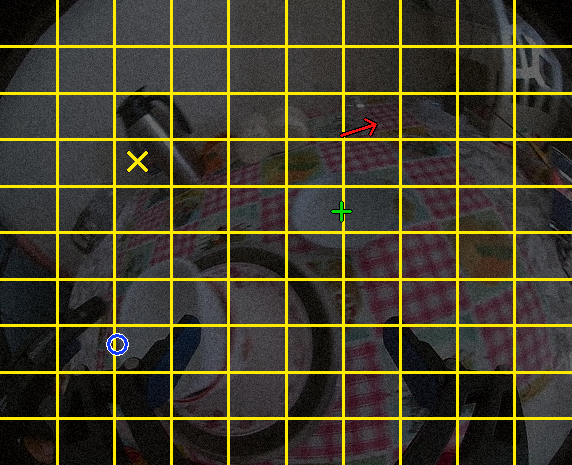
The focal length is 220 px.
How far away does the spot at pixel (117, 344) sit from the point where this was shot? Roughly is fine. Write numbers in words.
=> twenty-nine centimetres
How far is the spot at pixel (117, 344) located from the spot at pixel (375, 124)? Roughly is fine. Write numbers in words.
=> seventy centimetres
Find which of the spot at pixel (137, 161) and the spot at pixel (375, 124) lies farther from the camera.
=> the spot at pixel (137, 161)
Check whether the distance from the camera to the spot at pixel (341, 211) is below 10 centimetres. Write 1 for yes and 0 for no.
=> 0
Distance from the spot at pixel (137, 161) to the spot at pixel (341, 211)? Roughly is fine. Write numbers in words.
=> sixty-nine centimetres
